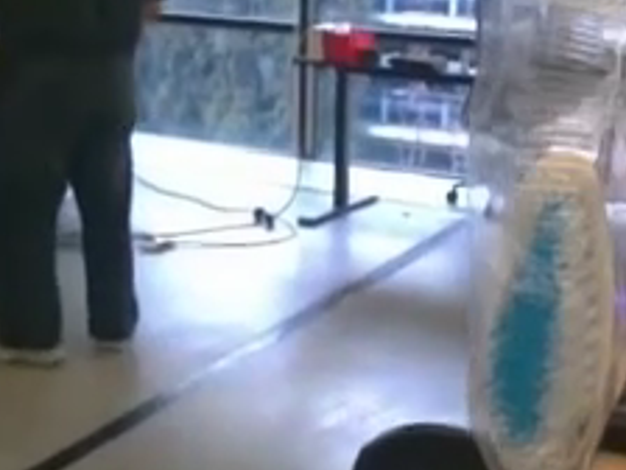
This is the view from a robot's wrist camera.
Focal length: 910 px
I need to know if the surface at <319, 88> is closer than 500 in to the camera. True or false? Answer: True.
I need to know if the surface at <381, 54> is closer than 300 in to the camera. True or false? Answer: True.
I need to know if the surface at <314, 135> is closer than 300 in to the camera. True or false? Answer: True.
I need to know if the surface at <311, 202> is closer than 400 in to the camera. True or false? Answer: True.
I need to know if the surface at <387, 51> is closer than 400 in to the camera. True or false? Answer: True.
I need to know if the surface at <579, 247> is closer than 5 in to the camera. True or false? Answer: True.
